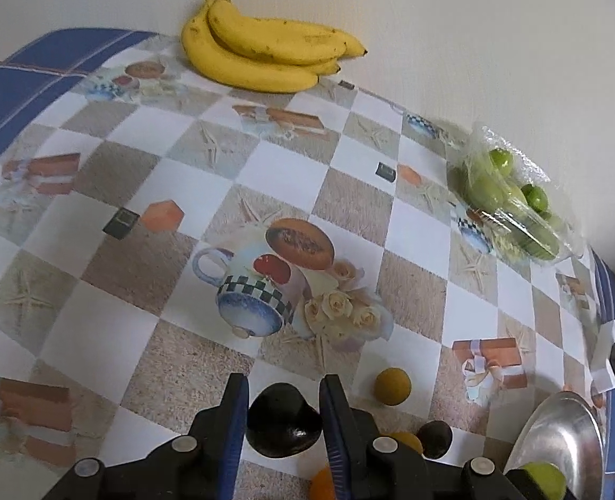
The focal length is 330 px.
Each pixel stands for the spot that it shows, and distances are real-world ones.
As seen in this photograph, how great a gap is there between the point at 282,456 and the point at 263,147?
0.254 metres

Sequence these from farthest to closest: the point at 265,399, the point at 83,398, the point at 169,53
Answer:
the point at 169,53
the point at 83,398
the point at 265,399

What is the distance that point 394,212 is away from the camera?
0.964ft

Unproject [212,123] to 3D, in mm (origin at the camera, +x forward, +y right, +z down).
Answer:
(290, -88, -125)

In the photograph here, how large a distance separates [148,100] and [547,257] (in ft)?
1.611

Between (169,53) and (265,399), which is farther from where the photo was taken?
(169,53)

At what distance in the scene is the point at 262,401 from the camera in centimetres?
10.7

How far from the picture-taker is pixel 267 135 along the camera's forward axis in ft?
0.982

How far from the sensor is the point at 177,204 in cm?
23.3

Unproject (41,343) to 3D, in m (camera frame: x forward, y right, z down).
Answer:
(0.152, -0.171, 0.054)

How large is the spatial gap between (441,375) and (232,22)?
0.403 m

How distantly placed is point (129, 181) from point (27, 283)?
114 mm

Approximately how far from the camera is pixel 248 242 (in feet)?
0.766

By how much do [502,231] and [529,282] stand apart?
0.219ft

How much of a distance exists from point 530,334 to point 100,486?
1.208 ft

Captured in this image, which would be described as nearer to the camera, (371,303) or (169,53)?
(371,303)

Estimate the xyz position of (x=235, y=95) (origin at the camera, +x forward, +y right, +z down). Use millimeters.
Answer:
(327, -75, -173)

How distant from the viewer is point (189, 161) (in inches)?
10.13

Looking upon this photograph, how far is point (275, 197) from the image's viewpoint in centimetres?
26.1

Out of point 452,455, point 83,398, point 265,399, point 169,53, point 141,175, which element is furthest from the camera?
point 169,53

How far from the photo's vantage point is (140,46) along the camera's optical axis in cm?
35.1

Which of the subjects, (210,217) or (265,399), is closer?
(265,399)

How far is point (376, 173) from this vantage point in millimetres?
315
